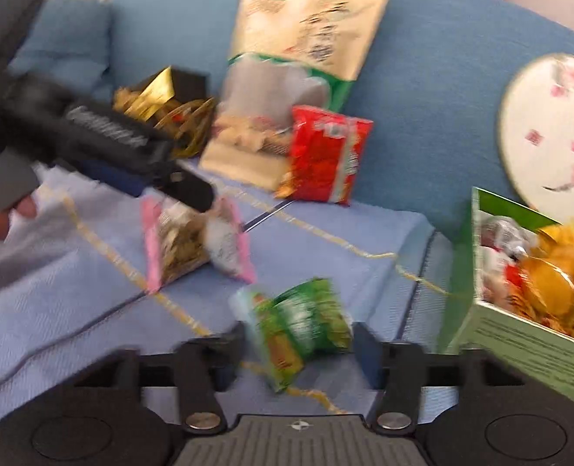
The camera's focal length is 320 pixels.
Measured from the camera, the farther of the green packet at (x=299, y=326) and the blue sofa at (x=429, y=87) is the blue sofa.
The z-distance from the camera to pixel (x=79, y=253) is 210mm.
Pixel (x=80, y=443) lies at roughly 41mm from the camera.
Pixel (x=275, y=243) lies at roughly 276mm from the camera.
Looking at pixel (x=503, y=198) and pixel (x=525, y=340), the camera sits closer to pixel (x=525, y=340).
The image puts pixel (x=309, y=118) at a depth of 315mm.
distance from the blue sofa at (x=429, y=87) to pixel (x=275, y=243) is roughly 252mm
